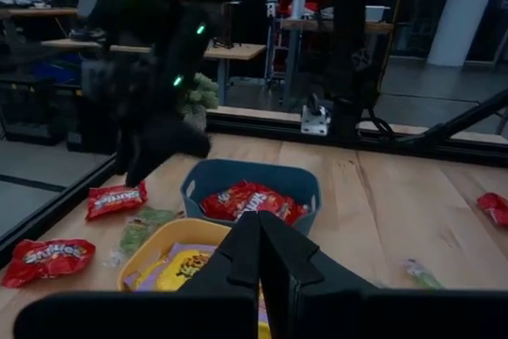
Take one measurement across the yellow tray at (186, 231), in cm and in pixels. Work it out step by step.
Actual size ~ 9.2 cm
Edges: (120, 271), (213, 223)
Size in the image = sqrt((213 - 120)**2 + (271 - 223)**2) = 105 px
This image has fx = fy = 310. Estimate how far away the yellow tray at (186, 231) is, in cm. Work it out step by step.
Depth = focal length * actual size / size in the image = 310 * 9.2 / 105 = 27.2 cm
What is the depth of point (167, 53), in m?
0.31
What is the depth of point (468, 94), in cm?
370.9
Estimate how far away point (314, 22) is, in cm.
229.7
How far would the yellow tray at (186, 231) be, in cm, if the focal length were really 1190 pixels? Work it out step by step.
Depth = focal length * actual size / size in the image = 1190 * 9.2 / 105 = 104.3 cm
